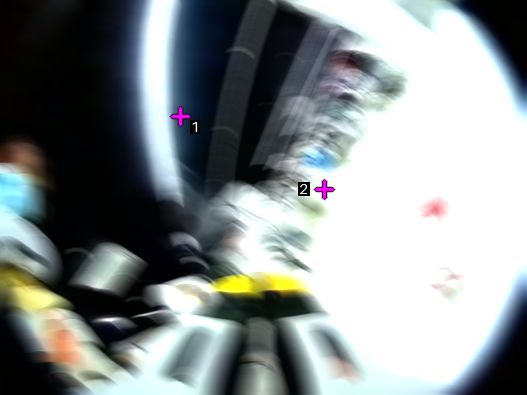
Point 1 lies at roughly 2.11m from the camera.
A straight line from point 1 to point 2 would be 2.56m long.
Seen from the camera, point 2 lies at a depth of 2.85m.
